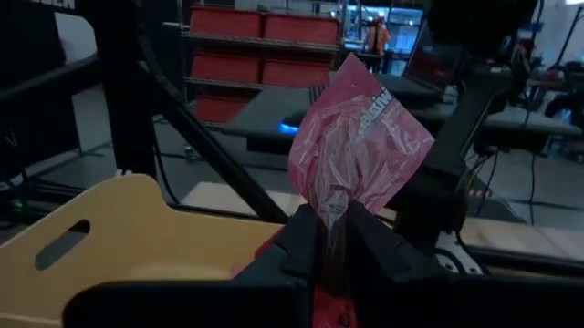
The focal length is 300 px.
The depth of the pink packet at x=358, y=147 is 10.0cm.
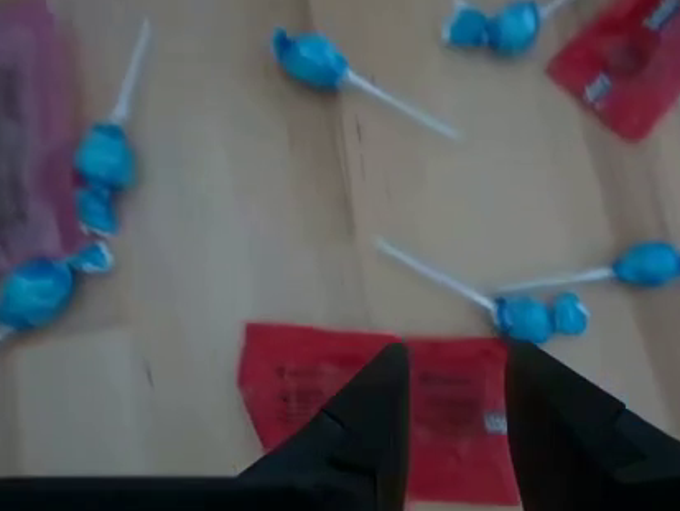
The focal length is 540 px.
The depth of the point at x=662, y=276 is 20.6cm.
